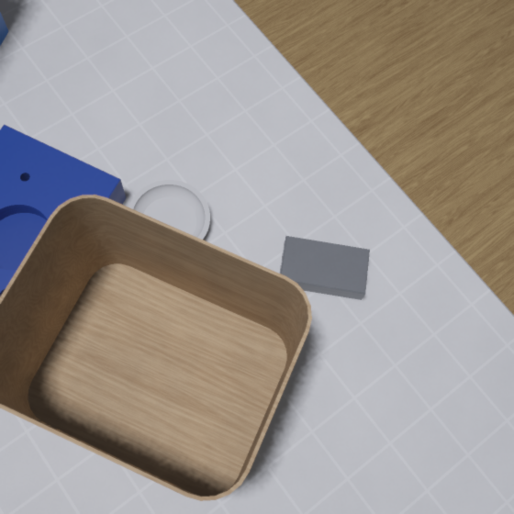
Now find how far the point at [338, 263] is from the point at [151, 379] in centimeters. 14 centimeters.
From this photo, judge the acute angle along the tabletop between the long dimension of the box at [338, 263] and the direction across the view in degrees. 9°.
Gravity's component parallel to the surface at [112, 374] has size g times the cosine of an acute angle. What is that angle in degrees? 90°.
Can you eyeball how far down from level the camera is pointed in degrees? 70°.
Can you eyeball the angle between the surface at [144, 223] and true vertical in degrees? 0°.
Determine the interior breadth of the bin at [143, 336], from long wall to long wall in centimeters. 11 centimeters.
